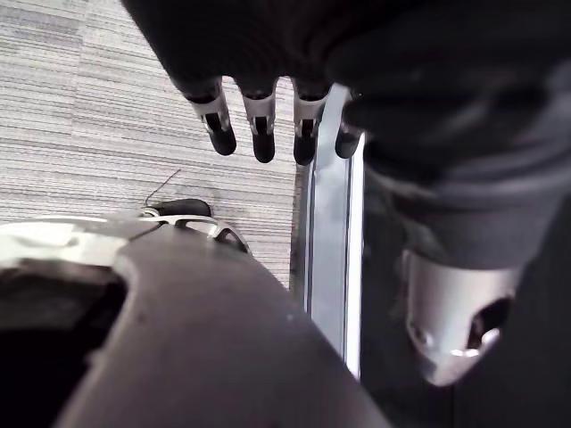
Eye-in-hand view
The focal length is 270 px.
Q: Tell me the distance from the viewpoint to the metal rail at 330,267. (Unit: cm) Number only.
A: 48.6
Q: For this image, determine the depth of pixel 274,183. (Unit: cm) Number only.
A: 59.5
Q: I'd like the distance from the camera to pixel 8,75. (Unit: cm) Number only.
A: 47.0
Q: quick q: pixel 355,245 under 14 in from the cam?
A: nope
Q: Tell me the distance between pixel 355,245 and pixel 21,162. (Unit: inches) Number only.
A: 24.1
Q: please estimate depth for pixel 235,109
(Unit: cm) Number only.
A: 58.1
